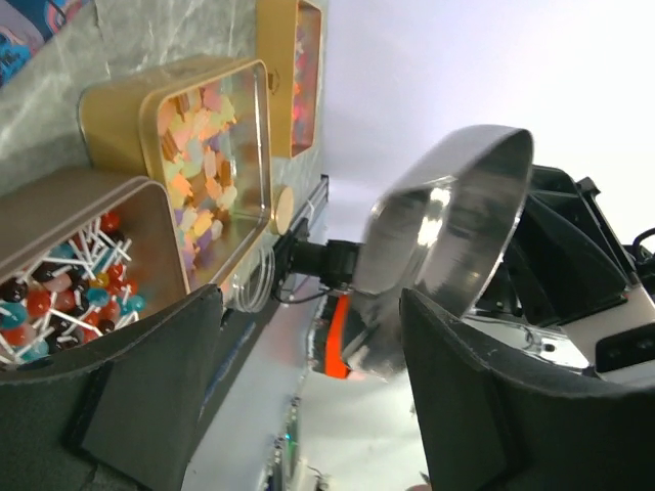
The side of the gripper that the shiny steel scoop at pixel (x=420, y=255) is on is the right.
In the gripper's forward direction, the gap from the tips to the shiny steel scoop at pixel (x=420, y=255) measures 66 mm.
